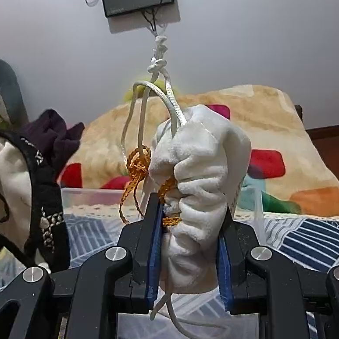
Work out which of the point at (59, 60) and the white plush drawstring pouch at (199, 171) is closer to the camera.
The nearer one is the white plush drawstring pouch at (199, 171).
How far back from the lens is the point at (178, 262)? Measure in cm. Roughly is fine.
9 cm from the camera.
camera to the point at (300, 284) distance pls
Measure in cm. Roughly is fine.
Somewhere near 6 cm.
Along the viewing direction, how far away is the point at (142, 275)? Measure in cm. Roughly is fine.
I'd say 8 cm.
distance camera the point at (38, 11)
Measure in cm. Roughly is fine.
The point at (38, 11) sits about 135 cm away.
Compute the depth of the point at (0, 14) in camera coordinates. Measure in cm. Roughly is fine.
It's roughly 136 cm from the lens.
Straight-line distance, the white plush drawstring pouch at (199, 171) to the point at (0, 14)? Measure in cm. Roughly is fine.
It's about 201 cm.
